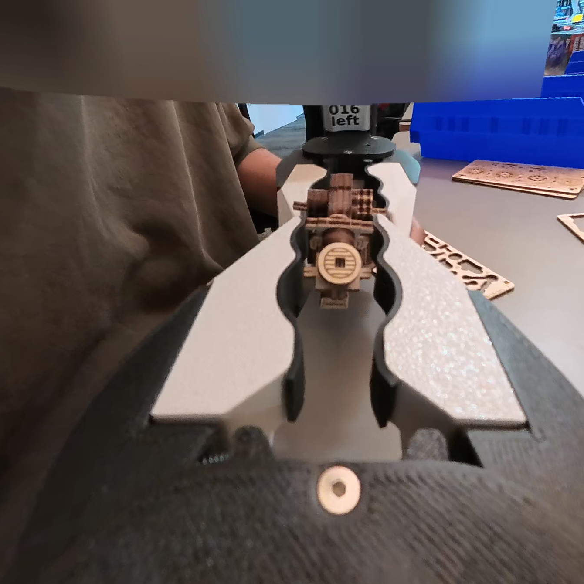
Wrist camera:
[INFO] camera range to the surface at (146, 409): 7.2 centimetres.
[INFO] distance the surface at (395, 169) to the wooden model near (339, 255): 13.6 centimetres.
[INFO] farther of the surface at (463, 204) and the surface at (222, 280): The surface at (463, 204).
